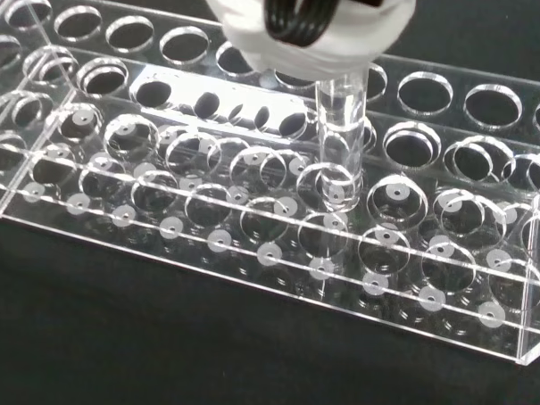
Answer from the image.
Quick one: depth of the spot at <511, 129> (m)? Round it.

roughly 0.19 m

How far off is the spot at <214, 49> from whoever took this picture (m)? Round it.

roughly 0.22 m

How far into the scene is the spot at <199, 367>, counting from the camera (m)? Round it.

roughly 0.22 m

Depth reading at the spot at <289, 326> (m)? Round it.

roughly 0.23 m

What's the distance to the spot at <128, 225> from the camera position (m)? Round it.

roughly 0.25 m

